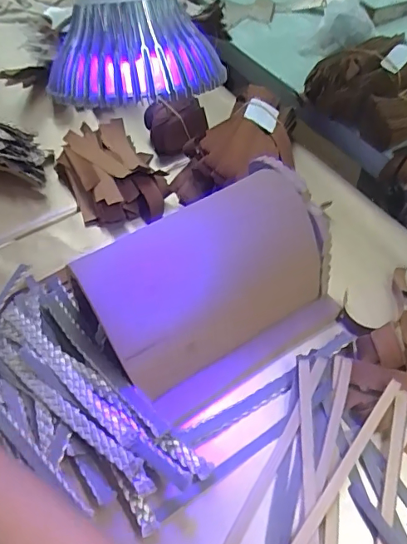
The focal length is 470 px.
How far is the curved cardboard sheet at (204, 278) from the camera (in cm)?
38.6
